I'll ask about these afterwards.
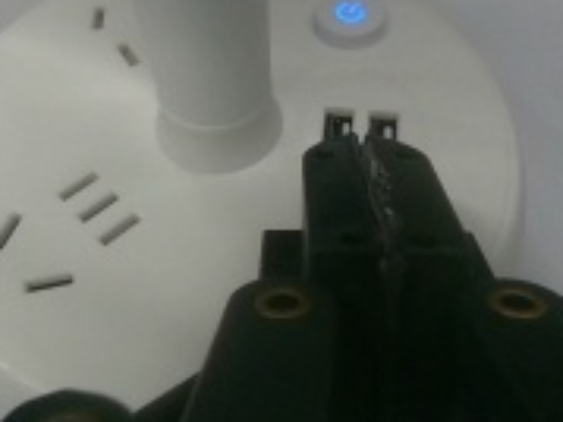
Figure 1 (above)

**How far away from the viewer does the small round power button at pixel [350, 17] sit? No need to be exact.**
about 6 inches

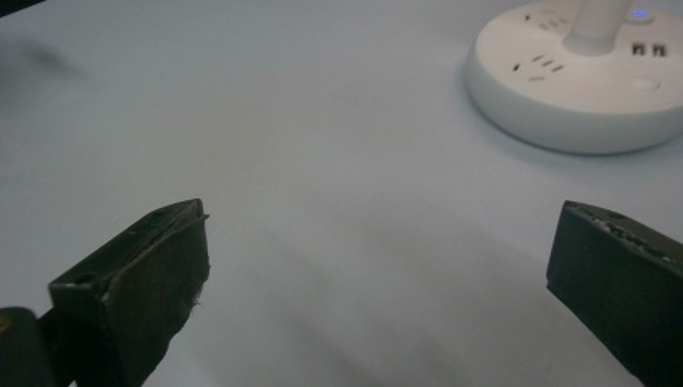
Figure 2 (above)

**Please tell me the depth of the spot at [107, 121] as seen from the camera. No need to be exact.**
about 10 inches

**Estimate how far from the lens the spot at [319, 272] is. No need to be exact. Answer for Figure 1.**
about 3 inches

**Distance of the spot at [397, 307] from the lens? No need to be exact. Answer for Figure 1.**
about 3 inches

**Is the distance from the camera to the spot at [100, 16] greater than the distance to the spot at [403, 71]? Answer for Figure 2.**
yes

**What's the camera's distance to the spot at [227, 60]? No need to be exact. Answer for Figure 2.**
about 11 inches

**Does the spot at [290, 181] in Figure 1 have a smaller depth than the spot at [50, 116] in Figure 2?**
yes

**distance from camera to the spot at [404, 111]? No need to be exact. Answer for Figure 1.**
about 5 inches

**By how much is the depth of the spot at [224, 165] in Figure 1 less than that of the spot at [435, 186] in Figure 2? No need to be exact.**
2 inches

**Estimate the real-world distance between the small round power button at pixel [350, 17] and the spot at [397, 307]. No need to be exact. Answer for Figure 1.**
about 3 inches

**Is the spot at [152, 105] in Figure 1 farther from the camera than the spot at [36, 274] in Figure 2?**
no

